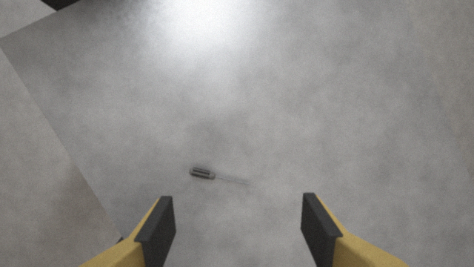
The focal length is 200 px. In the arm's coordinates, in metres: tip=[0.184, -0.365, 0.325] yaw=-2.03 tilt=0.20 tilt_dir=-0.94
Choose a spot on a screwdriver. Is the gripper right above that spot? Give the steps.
Screwdriver: pixel (209, 175)
Spot straight below the gripper: (223, 146)
Gap right in the image ~ -0.023 m
Gap up in the image ~ -0.042 m
Image right, in the arm's axes = (cos(yaw), sin(yaw)) = (cos(-2.03), sin(-2.03)) = (-0.443, -0.896)
Image up, in the arm's axes = (-sin(yaw), cos(yaw)) = (0.896, -0.443)
Move = gap right * image right + gap up * image up = -0.023 * (-0.443, -0.896) + (-0.042) * (0.896, -0.443) = (-0.027, 0.039) m
Goal = tip + move = (0.184, -0.365) + (-0.027, 0.039) = (0.157, -0.326) m
Length of the move = sqrt((-0.027)**2 + 0.039**2) = 0.047 m
Lined up (within 0.02 m)? 0.047 >= 0.02, so no
